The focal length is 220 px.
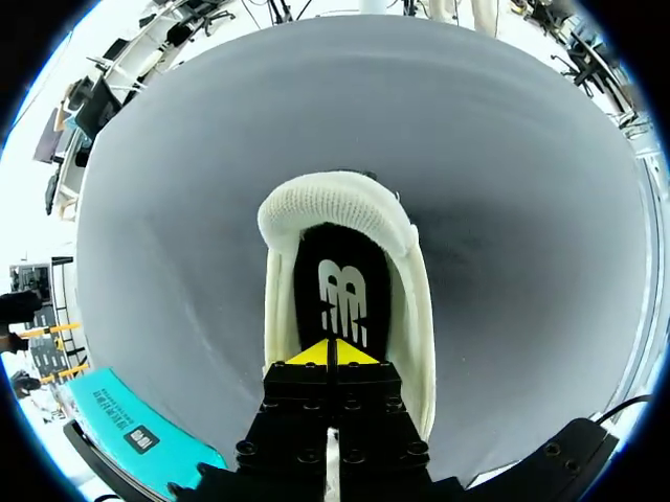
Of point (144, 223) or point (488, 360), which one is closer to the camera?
point (488, 360)

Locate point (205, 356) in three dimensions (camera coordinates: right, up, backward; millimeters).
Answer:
(-140, -110, -196)

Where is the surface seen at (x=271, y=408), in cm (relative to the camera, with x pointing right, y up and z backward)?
(-2.1, -5.2, -6.0)

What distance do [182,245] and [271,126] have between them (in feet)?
0.510

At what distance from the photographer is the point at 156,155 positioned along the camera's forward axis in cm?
21.5

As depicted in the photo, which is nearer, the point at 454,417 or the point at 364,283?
the point at 364,283

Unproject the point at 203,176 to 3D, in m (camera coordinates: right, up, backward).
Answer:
(-0.138, 0.086, -0.196)

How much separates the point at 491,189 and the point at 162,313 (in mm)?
377

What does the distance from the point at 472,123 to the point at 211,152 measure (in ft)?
0.881

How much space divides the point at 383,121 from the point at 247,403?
0.312 m

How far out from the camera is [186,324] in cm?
20.0

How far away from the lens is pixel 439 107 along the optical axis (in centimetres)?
15.7

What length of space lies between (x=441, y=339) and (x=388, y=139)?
173mm

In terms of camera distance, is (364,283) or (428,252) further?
(428,252)

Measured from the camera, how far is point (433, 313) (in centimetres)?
16.0

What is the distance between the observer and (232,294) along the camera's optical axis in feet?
0.617

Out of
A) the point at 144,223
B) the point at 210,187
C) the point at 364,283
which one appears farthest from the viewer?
the point at 144,223

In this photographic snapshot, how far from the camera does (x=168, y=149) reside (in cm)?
21.0

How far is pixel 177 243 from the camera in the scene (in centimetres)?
20.1

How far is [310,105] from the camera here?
0.177 meters

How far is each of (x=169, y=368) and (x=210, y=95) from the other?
1.220 feet

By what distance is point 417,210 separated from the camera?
162mm

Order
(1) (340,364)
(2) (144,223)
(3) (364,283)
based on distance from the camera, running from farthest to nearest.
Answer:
(2) (144,223)
(3) (364,283)
(1) (340,364)
